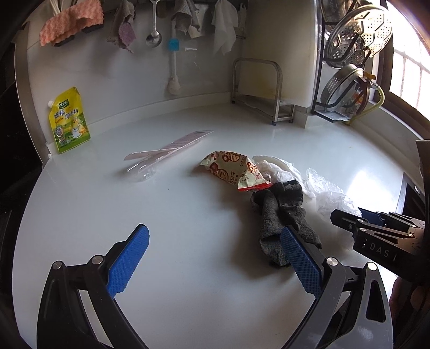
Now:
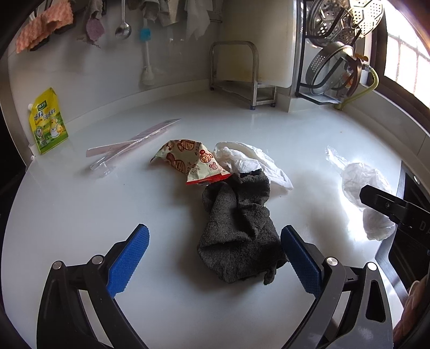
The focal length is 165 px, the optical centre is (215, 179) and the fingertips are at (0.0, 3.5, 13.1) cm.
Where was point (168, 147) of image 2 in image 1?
[213, 157]
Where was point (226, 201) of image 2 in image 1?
[273, 204]
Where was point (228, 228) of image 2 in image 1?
[278, 224]
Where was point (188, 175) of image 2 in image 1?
[238, 183]
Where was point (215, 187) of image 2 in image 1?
[260, 194]
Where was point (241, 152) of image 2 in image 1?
[276, 165]
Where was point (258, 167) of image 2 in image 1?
[292, 178]
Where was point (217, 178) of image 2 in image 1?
[263, 186]
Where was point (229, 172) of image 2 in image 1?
[269, 182]
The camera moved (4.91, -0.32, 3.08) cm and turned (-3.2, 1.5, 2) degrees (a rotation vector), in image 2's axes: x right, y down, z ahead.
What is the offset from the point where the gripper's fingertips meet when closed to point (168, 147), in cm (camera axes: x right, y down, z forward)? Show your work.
In image 1: (213, 157)
Lens distortion: small
Corrected for the turn = (213, 157) rotated by (3.2, -1.5, -2) degrees = (208, 148)
Shift in x = 208 - 168 = 40 px
Pixels from centre = 208 - 215 = -7 px
Depth = (focal length * move right - pixels from centre * move ahead) / shift = (165 * 4.91 - (-7) * 3.08) / 40 = (810.15 - (-21.56)) / 40 = 831.71 / 40 = 20.8 cm
Right of the camera ≈ -6.2 cm
Down from the camera ≈ -4.3 cm
Offset = (right, down, depth) - fingertips = (-6.2, -4.3, 20.8) - (0.0, 3.5, 13.1) = (-6.2, -7.8, 7.7) cm
Between the fingers? no
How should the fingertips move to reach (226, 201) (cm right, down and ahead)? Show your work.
In image 1: (273, 204)
Lens distortion: too large to triangulate
Depth by eye ≈ 13.9 cm
Right of the camera = (x - centre x) * depth / focal length = (226 - 215) * 13.9 / 165 = 0.9 cm
Down from the camera = (y - centre y) * depth / focal length = (201 - 179) * 13.9 / 165 = 1.9 cm
Offset = (right, down, depth) - fingertips = (0.9, 1.9, 13.9) - (0.0, 3.5, 13.1) = (0.9, -1.6, 0.8) cm
Between the fingers? maybe
